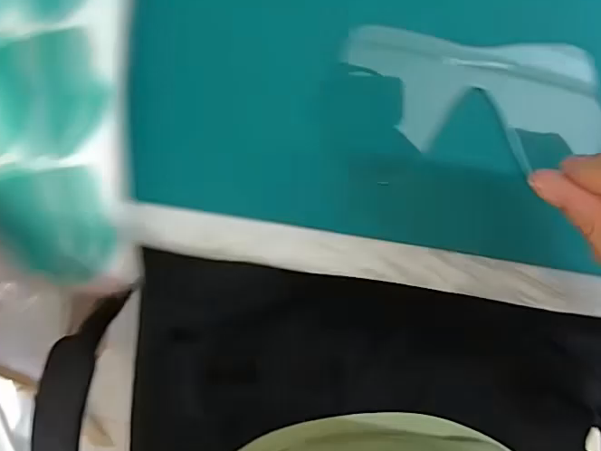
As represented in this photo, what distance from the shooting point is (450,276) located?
0.291 m

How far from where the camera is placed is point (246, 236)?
0.939ft

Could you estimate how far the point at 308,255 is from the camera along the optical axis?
289 mm

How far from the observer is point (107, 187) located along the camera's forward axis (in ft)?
0.887
